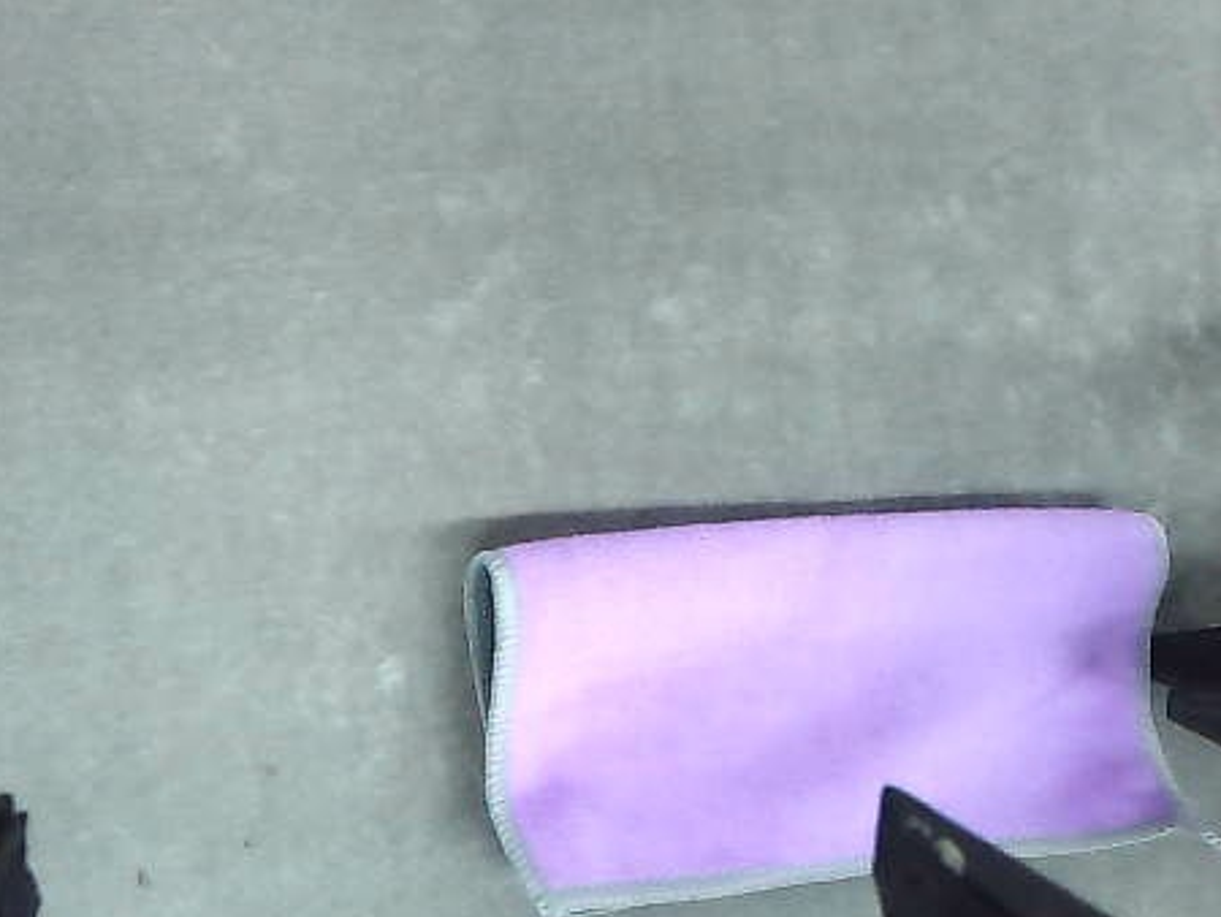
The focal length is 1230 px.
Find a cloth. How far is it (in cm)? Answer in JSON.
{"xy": [809, 701], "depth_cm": 38.9}
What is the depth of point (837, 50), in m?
0.423
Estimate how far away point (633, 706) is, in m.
0.363
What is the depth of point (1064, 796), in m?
0.430
